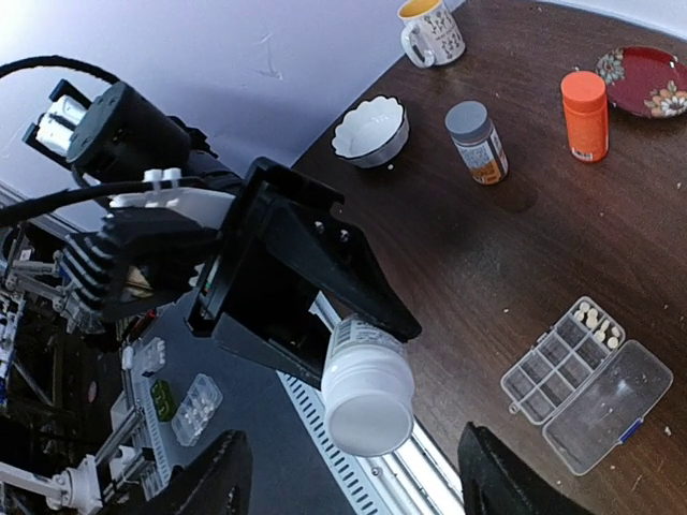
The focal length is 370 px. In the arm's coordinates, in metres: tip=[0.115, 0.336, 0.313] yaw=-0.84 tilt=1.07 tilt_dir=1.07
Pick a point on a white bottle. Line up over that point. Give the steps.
White bottle: pixel (368, 385)
Going straight down, the gripper lands at: (385, 450)
Gap right in the image ≈ 0.002 m
Gap up in the image ≈ 0.020 m
Image right, in the arm's axes = (cos(yaw), sin(yaw)) = (cos(-0.84), sin(-0.84)) = (0.667, -0.745)
Image up, in the arm's axes = (-sin(yaw), cos(yaw)) = (0.745, 0.667)
Move = gap right * image right + gap up * image up = 0.002 * (0.667, -0.745) + 0.020 * (0.745, 0.667) = (0.016, 0.012) m
Goal = tip + move = (0.115, 0.336) + (0.016, 0.012) = (0.131, 0.348) m
Distance to move = sqrt(0.016^2 + 0.012^2) = 0.02000 m
Lined up before the move (within 0.02 m)? 0.02000 >= 0.02, so no
